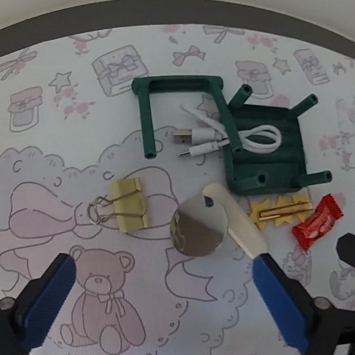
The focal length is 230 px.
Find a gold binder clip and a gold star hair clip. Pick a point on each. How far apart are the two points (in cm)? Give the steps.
Gold binder clip: pixel (127, 205), depth ≈ 13.6 cm
Gold star hair clip: pixel (278, 210), depth ≈ 14.6 cm
Offset across the image ≈ 10.2 cm
Depth offset = 14.6 − 13.6 = 1.0 cm
Straight-line distance = √(offset across the image² + depth offset²) = √(10.2² + 1.0²) = 10.2 cm
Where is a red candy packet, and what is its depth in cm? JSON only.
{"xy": [317, 224], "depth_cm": 13.9}
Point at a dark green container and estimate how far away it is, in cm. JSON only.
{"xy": [267, 164], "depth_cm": 15.2}
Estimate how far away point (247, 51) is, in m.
0.161
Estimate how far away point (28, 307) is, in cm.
6.3
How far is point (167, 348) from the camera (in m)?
0.139
